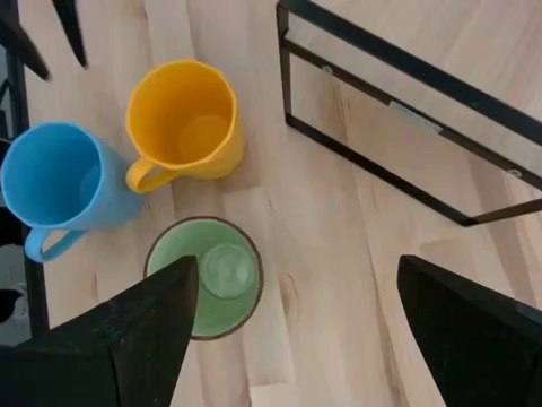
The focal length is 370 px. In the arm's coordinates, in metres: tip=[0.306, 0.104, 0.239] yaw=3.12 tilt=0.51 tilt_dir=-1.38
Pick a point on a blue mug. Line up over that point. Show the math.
Blue mug: at (66, 192)
Where the gripper would land: (309, 261)
Error right in the picture ≈ -0.243 m
Error up in the picture ≈ 0.067 m
Picture right, in the arm's axes = (cos(yaw), sin(yaw)) = (cos(3.12), sin(3.12)) = (-1.000, 0.022)
Picture up, in the arm's axes = (-sin(yaw), cos(yaw)) = (-0.022, -1.000)
Move = error right × picture right + error up × picture up = -0.243 × (-1.000, 0.022) + 0.067 × (-0.022, -1.000) = (0.242, -0.072) m
Goal = tip + move = (0.306, 0.104) + (0.242, -0.072) = (0.548, 0.032) m
Distance to move = √(0.242² + (-0.072)²) = 0.252 m
Already lined up (within 0.02 m)? 0.252 ≥ 0.02, so no
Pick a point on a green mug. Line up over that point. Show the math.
Green mug: at (207, 237)
Where the gripper would land: (309, 261)
Error right in the picture ≈ -0.076 m
Error up in the picture ≈ 0.018 m
Picture right, in the arm's axes = (cos(yaw), sin(yaw)) = (cos(3.12), sin(3.12)) = (-1.000, 0.022)
Picture up, in the arm's axes = (-sin(yaw), cos(yaw)) = (-0.022, -1.000)
Move = error right × picture right + error up × picture up = -0.076 × (-1.000, 0.022) + 0.018 × (-0.022, -1.000) = (0.076, -0.020) m
Goal = tip + move = (0.306, 0.104) + (0.076, -0.020) = (0.382, 0.084) m
Distance to move = √(0.076² + (-0.020)²) = 0.079 m
Already lined up (within 0.02 m)? 0.079 ≥ 0.02, so no
